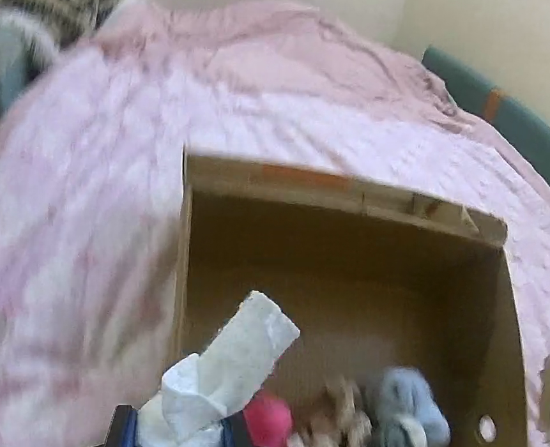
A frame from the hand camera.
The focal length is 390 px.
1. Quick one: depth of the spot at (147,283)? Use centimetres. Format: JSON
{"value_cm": 35.4}
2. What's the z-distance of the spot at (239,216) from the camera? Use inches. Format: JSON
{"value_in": 11.3}
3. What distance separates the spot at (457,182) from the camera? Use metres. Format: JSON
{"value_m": 0.816}
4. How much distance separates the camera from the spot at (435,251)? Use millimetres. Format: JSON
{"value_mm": 330}
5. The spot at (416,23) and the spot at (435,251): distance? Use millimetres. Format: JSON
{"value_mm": 1788}
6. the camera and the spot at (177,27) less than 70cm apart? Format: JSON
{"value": false}
